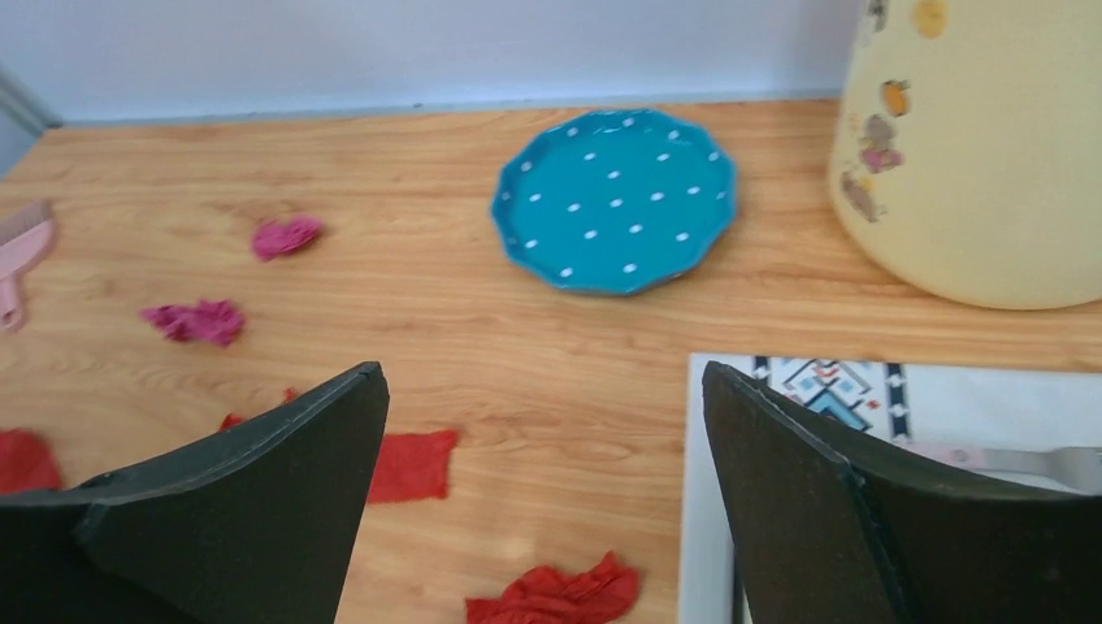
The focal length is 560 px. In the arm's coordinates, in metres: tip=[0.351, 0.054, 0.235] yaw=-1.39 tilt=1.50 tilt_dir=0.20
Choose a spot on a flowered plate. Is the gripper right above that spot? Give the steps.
Flowered plate: pixel (614, 200)
Going straight down, the gripper lands at: (605, 551)
Gap right in the image ≈ 0.023 m
Gap up in the image ≈ 0.268 m
Image right, in the arm's axes = (cos(yaw), sin(yaw)) = (cos(-1.39), sin(-1.39)) = (0.180, -0.984)
Image up, in the arm's axes = (-sin(yaw), cos(yaw)) = (0.984, 0.180)
Move = gap right × image right + gap up × image up = 0.023 × (0.180, -0.984) + 0.268 × (0.984, 0.180) = (0.268, 0.026) m
Goal = tip + move = (0.351, 0.054) + (0.268, 0.026) = (0.619, 0.080) m
Length of the move = √(0.268² + 0.026²) = 0.269 m
Lined up (within 0.02 m)? 0.269 ≥ 0.02, so no
